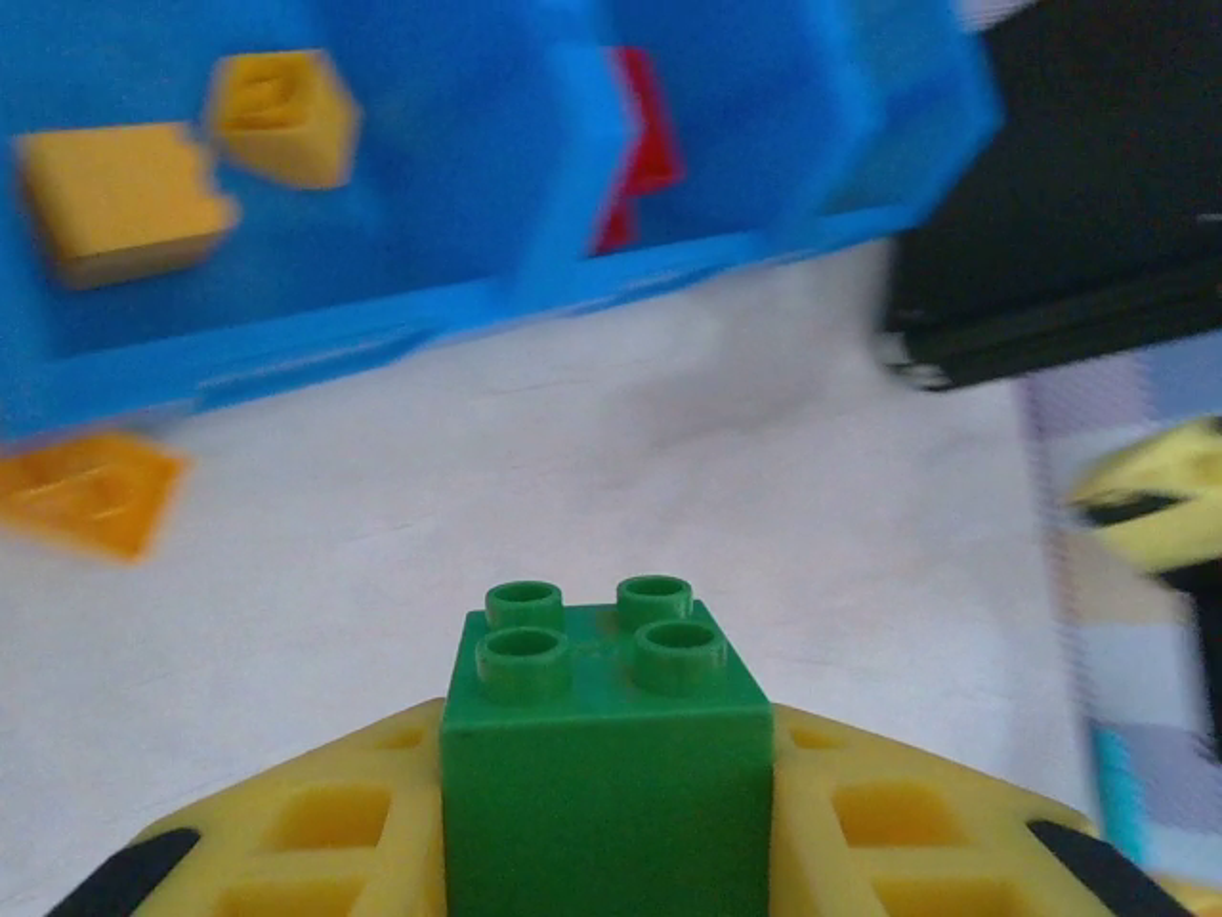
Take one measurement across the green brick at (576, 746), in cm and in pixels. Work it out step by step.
Actual size ≈ 3.0 cm
Edge pixels: (442, 746), (772, 746)
Size in the image = 772 − 442 = 330 px
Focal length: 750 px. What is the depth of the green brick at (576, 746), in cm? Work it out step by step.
Depth = focal length × actual size ÷ size in the image = 750 × 3.0 ÷ 330 = 6.8 cm
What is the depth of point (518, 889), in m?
0.069
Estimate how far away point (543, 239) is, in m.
0.233
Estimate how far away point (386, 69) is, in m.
0.263
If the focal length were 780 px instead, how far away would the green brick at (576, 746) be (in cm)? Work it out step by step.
Depth = focal length × actual size ÷ size in the image = 780 × 3.0 ÷ 330 = 7.1 cm
